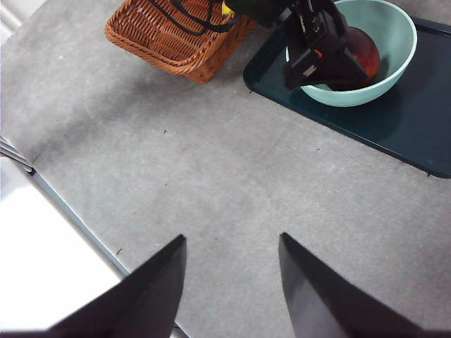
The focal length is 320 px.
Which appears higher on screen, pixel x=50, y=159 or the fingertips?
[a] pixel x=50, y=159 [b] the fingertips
[a]
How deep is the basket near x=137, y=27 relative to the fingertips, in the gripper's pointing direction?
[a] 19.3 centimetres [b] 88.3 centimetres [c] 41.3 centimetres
[c]
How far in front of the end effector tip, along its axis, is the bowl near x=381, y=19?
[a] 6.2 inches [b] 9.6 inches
[b]
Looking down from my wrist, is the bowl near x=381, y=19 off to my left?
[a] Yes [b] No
[b]
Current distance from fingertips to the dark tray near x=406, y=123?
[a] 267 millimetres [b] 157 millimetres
[a]
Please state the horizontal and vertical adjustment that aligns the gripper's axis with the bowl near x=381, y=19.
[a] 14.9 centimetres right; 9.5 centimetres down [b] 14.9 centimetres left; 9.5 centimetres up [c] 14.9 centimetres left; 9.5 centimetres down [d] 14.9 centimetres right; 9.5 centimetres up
[d]
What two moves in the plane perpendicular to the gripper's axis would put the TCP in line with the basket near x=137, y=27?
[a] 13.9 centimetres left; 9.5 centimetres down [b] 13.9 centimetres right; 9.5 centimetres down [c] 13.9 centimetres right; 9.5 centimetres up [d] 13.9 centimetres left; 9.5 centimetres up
[d]
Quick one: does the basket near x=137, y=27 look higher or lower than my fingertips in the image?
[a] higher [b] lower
[a]
